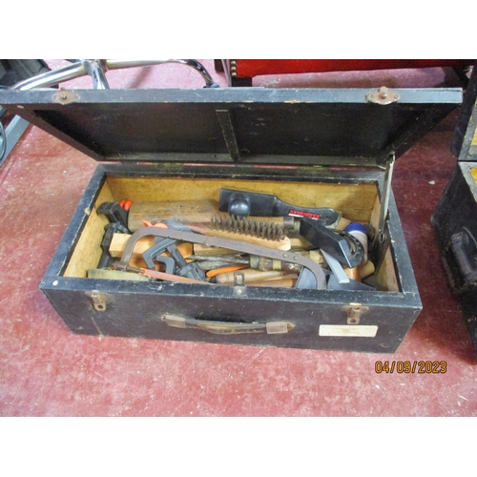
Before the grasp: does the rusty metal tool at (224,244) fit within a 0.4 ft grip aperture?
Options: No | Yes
Yes
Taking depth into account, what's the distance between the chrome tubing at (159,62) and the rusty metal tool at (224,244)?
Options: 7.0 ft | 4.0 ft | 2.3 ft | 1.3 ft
2.3 ft
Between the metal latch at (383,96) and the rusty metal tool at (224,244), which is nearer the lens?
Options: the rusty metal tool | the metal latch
the metal latch
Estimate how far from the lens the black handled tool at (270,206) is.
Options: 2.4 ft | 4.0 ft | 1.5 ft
4.0 ft
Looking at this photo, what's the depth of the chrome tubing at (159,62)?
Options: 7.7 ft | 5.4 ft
5.4 ft
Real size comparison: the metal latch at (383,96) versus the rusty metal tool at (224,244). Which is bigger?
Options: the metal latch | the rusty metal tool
the rusty metal tool
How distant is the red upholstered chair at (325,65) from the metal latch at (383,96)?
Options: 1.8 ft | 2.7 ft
1.8 ft
